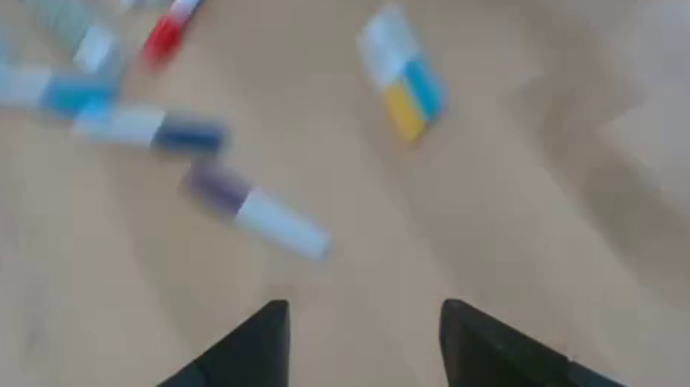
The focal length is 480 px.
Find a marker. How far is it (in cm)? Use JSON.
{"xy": [259, 213], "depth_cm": 25.8}
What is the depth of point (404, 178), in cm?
27.7
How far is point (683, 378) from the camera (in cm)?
24.3
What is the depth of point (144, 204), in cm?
26.4
